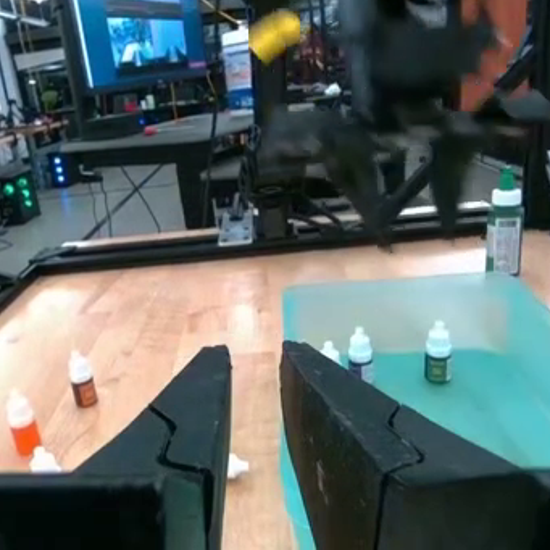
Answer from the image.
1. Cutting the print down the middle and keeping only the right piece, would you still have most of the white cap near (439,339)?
yes
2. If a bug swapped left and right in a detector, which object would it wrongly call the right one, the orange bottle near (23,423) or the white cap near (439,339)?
the orange bottle
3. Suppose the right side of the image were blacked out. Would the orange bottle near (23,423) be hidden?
no
